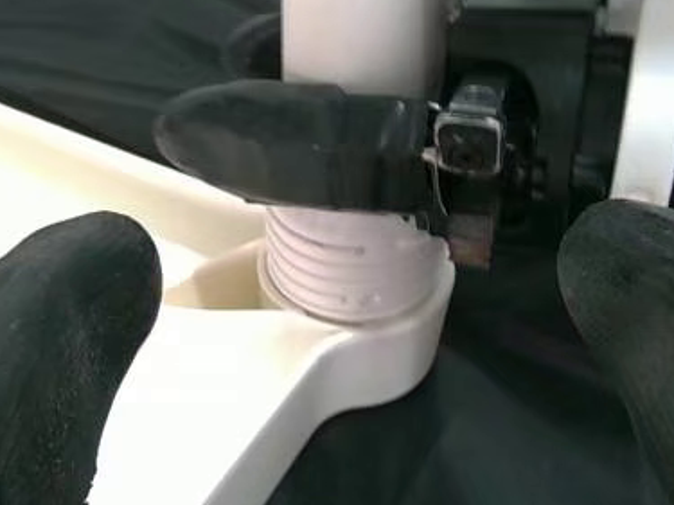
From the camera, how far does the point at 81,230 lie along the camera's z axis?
0.088m

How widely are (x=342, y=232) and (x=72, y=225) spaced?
0.296 ft

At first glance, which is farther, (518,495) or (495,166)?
(518,495)

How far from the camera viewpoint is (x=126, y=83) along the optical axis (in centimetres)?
30.1

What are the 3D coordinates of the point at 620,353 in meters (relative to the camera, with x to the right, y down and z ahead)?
(0.034, 0.012, 0.089)

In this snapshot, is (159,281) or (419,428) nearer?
(159,281)

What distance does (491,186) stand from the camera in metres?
0.137

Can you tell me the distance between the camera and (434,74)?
15.7cm

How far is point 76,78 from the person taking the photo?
0.991ft

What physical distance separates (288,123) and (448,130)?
0.032 metres

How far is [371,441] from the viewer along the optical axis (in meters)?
0.192

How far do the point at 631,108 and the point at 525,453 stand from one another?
98 millimetres

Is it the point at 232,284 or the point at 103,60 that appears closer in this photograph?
the point at 232,284

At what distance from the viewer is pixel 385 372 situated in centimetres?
19.4

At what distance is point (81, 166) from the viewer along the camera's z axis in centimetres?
23.9

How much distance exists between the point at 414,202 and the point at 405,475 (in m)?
0.076

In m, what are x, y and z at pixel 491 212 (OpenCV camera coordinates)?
(0.029, -0.008, 0.140)
